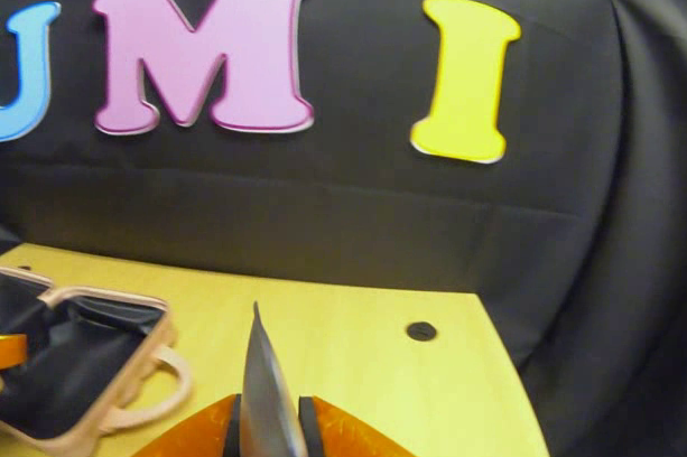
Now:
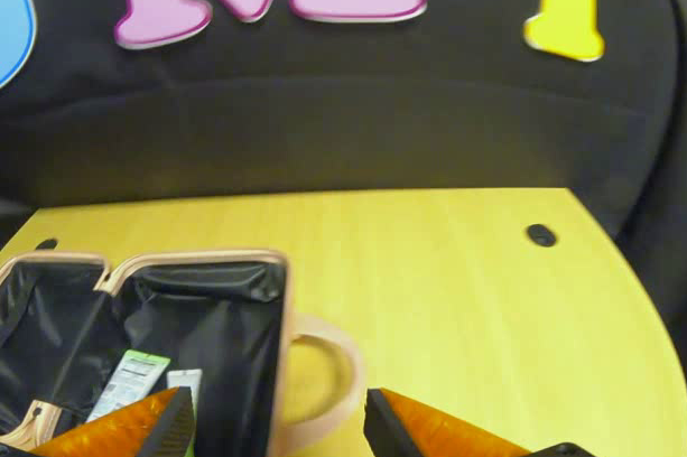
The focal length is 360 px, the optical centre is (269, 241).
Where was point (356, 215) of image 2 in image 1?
[257, 292]
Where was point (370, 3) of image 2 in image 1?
[268, 117]
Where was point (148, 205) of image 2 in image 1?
[106, 258]
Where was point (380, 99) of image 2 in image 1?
[278, 196]
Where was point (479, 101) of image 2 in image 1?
[367, 201]
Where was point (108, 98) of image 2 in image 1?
[86, 167]
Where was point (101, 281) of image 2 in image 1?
[43, 295]
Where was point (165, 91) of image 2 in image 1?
[124, 171]
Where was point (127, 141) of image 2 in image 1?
[95, 203]
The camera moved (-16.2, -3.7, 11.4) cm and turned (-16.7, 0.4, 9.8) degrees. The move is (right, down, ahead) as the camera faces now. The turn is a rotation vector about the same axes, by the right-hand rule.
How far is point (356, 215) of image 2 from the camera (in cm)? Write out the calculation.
Match in image 1: (257, 292)
Lens distortion: too large to triangulate
Estimated depth ≈ 55.1 cm
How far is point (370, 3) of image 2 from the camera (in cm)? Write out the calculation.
Match in image 1: (268, 117)
Lens distortion: too large to triangulate
Estimated depth ≈ 31.0 cm
